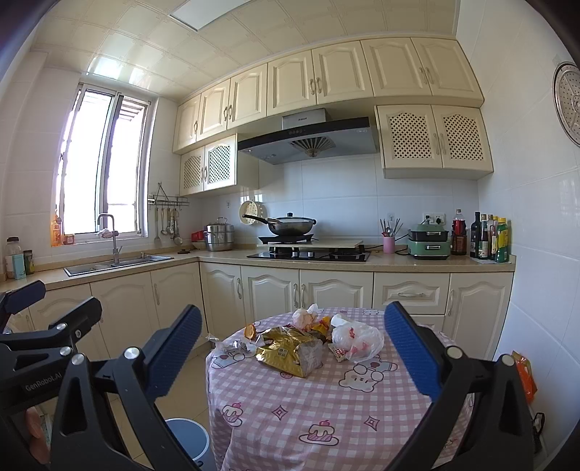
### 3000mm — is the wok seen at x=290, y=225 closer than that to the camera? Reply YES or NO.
YES

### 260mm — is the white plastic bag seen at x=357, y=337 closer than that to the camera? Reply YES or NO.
NO

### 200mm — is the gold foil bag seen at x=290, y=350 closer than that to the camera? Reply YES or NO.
NO

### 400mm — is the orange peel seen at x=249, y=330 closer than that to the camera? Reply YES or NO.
NO

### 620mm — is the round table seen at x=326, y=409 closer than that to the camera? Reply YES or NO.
YES

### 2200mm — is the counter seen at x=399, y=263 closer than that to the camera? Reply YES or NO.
YES

